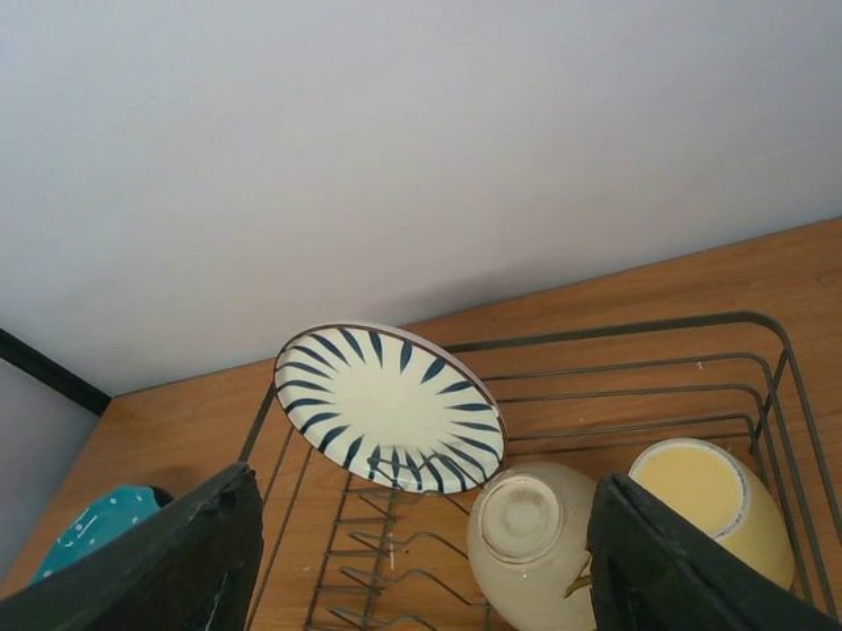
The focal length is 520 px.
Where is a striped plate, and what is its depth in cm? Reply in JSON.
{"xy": [390, 406], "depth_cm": 42.2}
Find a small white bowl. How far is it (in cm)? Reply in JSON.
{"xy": [528, 525], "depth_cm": 33.2}
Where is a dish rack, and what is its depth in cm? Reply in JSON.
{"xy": [586, 397], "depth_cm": 46.1}
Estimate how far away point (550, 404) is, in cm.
47.4
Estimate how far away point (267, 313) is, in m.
0.68
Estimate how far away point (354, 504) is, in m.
0.51
